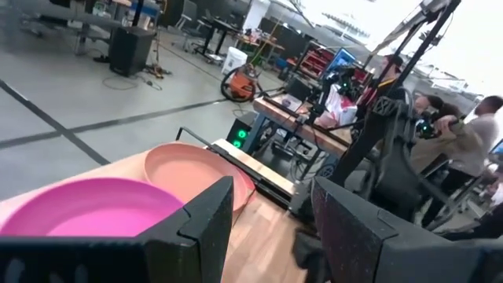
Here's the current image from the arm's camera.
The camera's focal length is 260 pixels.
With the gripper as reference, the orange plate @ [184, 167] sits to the left.
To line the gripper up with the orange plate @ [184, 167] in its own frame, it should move 0.141 meters left and 0.151 meters down.
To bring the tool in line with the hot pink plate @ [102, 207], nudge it left.
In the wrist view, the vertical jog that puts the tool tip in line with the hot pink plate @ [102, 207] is 0.127 meters down.
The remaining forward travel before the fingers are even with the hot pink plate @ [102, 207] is 0.172 meters.
